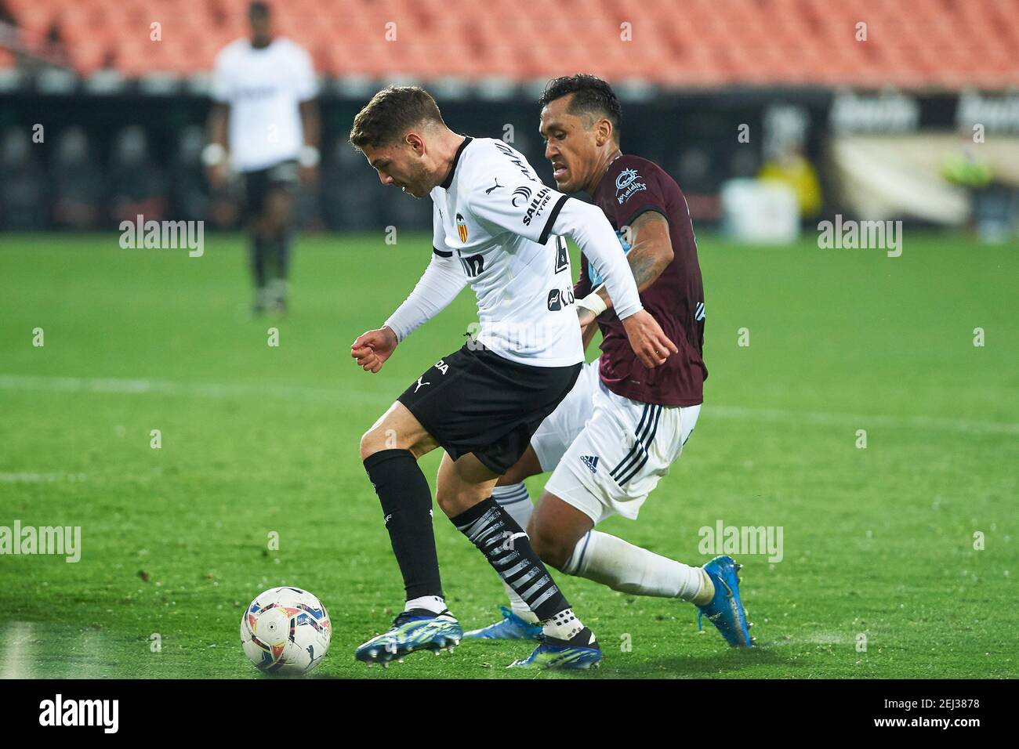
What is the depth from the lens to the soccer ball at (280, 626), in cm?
831.2
